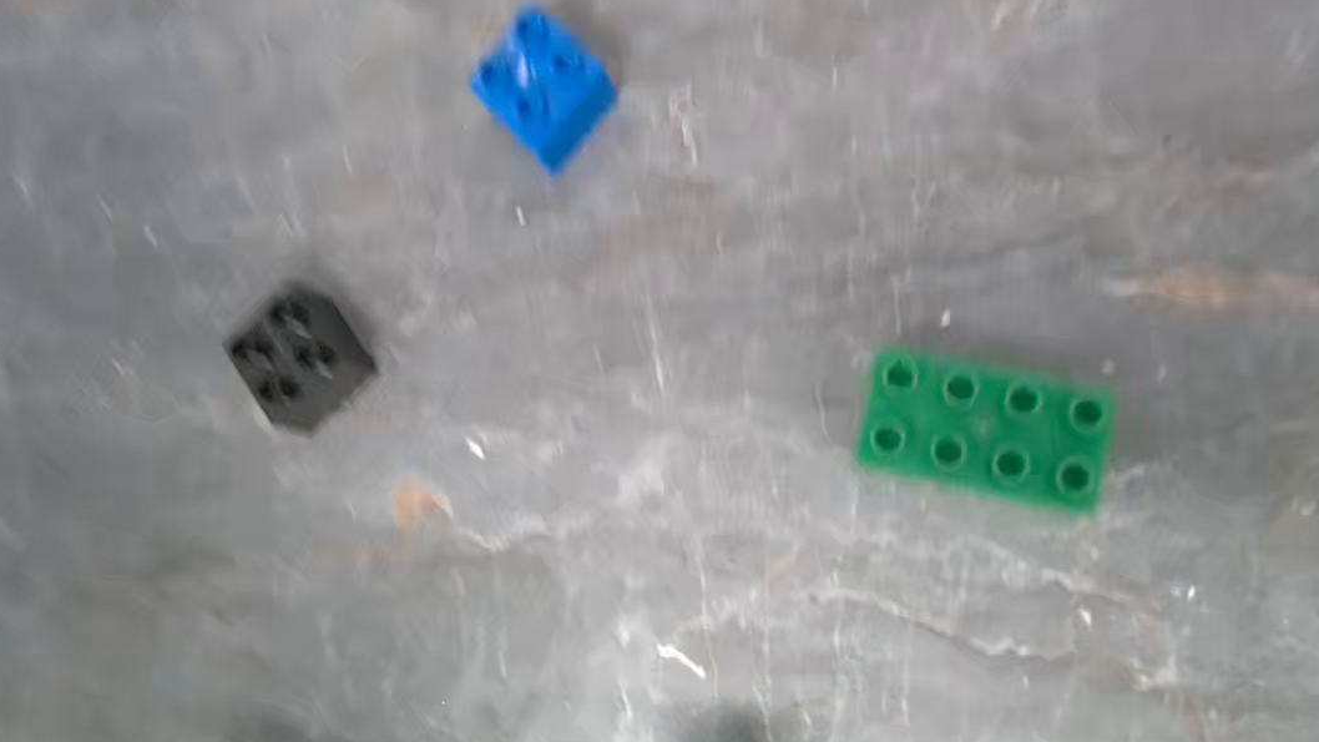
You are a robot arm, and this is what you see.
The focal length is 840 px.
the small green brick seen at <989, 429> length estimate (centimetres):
6.3
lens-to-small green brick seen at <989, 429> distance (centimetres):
22.5
